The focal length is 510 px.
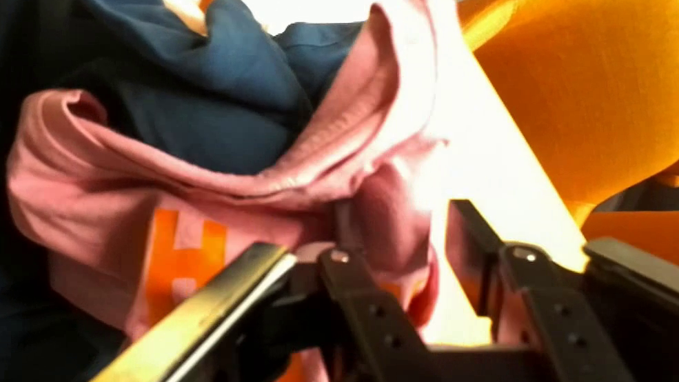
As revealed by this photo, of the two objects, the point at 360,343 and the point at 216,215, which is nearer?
the point at 360,343

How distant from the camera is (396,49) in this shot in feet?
0.504

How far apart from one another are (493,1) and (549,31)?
149 millimetres

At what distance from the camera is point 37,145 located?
6.33 inches

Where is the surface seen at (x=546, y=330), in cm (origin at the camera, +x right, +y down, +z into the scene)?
(3.7, 2.5, 9.1)

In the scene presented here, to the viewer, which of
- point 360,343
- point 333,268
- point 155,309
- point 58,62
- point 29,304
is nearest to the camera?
point 360,343

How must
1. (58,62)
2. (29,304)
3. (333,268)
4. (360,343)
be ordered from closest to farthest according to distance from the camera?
1. (360,343)
2. (333,268)
3. (58,62)
4. (29,304)

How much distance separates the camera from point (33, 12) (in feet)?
0.700

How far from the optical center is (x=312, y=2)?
350mm

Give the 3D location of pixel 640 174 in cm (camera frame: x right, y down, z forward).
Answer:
(61.9, -3.5, 106.5)

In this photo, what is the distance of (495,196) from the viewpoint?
56.3 cm

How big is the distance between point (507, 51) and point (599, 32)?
13.1 cm

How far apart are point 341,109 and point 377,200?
0.031 meters

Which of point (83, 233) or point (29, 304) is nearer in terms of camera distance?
point (83, 233)

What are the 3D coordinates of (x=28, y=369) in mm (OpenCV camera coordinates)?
(-150, 86, 239)

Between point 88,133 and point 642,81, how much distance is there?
0.923 metres

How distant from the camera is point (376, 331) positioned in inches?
3.57

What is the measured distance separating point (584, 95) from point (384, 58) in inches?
33.16

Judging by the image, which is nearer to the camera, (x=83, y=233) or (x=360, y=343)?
(x=360, y=343)

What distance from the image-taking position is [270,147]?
176mm

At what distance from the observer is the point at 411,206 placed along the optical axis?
0.512ft

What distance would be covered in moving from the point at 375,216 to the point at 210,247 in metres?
0.053

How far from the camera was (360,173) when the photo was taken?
0.157 metres
